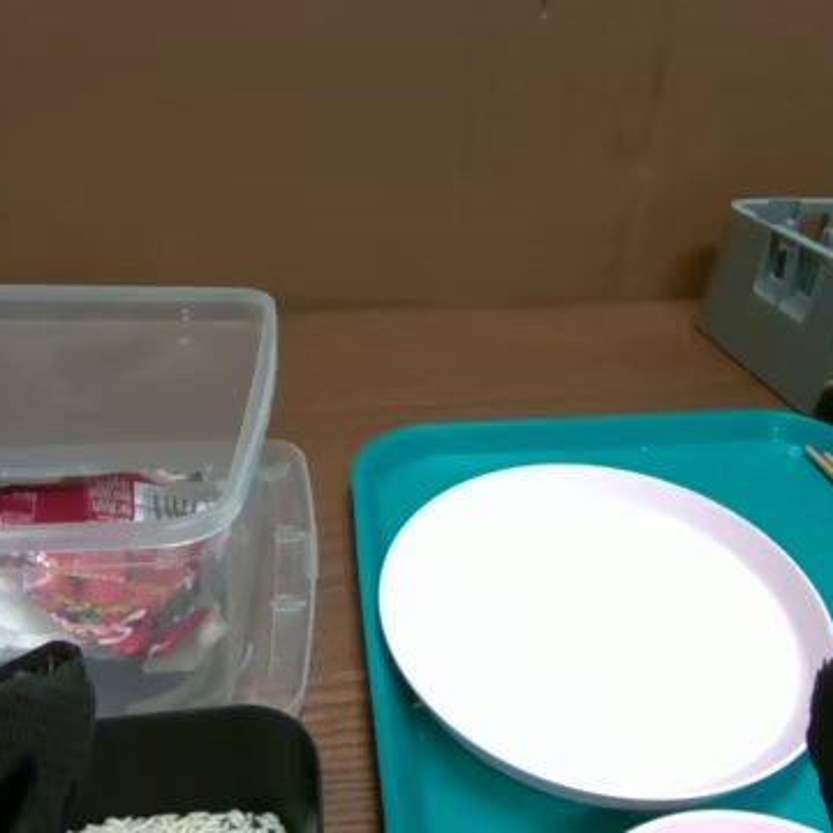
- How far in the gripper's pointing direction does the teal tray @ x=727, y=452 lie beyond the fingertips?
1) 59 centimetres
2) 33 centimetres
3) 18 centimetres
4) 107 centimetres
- 2)
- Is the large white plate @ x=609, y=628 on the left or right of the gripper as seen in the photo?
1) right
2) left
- 1)
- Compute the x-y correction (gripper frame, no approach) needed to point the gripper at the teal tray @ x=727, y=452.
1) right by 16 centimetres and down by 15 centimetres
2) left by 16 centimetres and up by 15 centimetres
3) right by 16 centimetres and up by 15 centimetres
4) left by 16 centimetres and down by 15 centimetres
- 1)
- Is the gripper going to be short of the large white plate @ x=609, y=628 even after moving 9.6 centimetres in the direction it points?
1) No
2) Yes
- 2)
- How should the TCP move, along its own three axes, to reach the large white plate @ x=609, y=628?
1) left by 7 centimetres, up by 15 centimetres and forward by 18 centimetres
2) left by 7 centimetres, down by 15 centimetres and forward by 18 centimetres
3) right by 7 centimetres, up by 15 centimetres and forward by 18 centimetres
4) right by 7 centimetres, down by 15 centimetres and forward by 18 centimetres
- 4)
